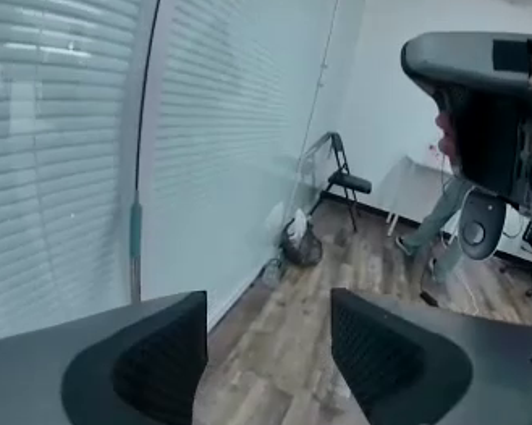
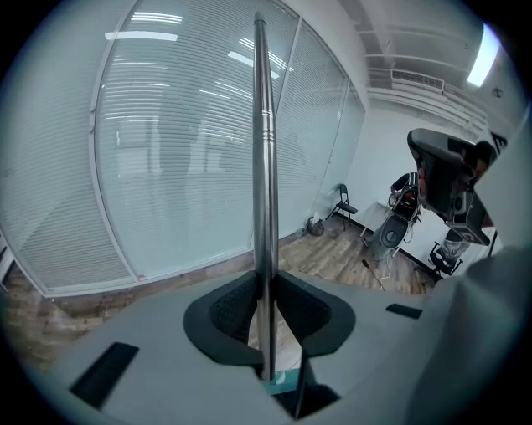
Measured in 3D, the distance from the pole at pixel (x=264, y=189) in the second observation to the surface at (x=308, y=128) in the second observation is 119.9 cm.
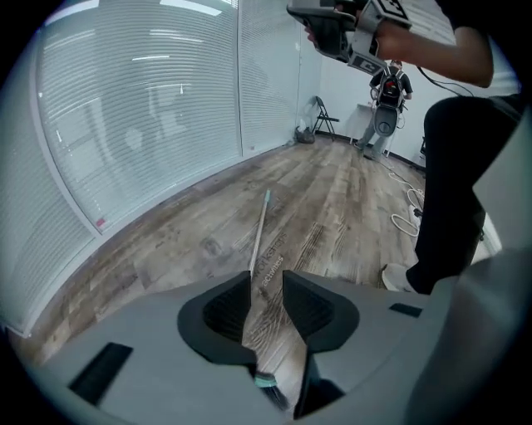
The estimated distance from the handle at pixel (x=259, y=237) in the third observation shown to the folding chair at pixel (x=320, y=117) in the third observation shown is 227.3 cm.
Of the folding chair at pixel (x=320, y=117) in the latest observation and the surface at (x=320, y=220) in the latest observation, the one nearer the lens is the surface at (x=320, y=220) in the latest observation.
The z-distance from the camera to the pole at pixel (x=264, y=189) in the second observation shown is 9.2 cm.
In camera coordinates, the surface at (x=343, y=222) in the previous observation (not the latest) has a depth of 231.4 cm.
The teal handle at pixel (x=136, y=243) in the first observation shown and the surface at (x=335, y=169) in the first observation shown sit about 206.9 cm from each other.
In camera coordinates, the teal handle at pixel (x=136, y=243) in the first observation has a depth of 44.3 cm.
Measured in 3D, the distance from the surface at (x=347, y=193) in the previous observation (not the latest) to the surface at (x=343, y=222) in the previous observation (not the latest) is 59.0 cm.
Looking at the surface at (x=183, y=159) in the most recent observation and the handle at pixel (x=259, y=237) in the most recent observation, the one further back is the surface at (x=183, y=159) in the most recent observation.
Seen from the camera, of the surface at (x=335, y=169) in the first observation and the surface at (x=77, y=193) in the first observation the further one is the surface at (x=335, y=169) in the first observation.
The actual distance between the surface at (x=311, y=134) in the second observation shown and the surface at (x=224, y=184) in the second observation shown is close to 92.3 cm.
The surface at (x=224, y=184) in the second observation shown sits 78.1 cm from the camera.
